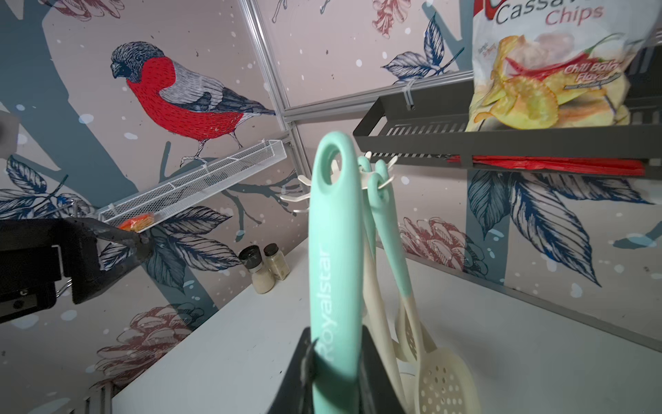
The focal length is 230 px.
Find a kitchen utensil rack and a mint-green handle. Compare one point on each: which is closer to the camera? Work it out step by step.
Kitchen utensil rack: at (426, 118), depth ≈ 45.0 cm
Mint-green handle: at (336, 200), depth ≈ 8.1 cm
Compare the depths: 8.1 < 45.0
Closer: mint-green handle
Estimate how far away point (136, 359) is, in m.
0.621
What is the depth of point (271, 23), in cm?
65.7
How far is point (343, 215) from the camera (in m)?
0.080
